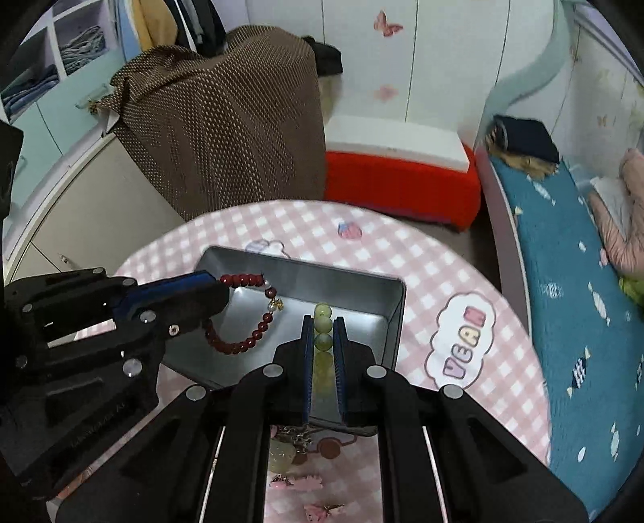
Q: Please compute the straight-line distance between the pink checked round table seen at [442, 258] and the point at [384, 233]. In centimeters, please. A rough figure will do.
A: They're about 6 centimetres apart.
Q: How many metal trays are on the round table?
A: Just one
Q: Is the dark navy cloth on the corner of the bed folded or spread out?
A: It is folded and sitting in a small stack.
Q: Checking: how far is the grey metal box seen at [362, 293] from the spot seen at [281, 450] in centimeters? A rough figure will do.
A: Approximately 13 centimetres.
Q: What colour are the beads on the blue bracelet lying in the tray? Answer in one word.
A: Red
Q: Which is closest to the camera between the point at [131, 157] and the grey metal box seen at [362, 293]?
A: The grey metal box seen at [362, 293] is nearer the lens.
